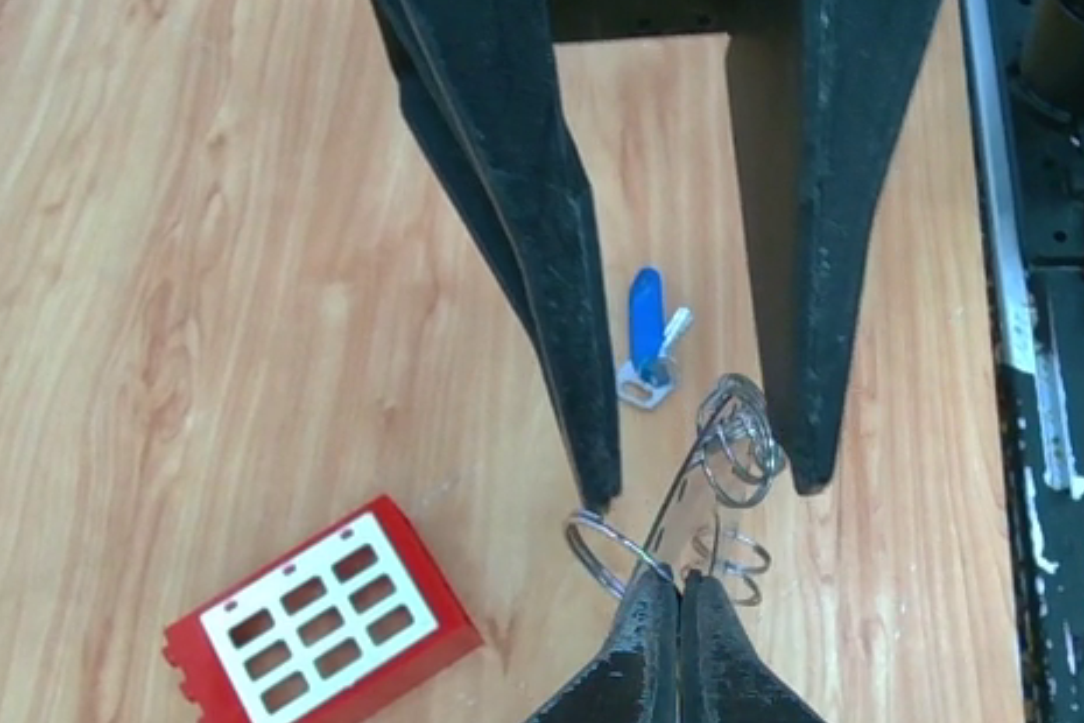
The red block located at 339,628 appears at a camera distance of 36.7 cm.
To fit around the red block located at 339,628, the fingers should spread 6.7 cm.
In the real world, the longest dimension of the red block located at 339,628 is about 9.7 cm.
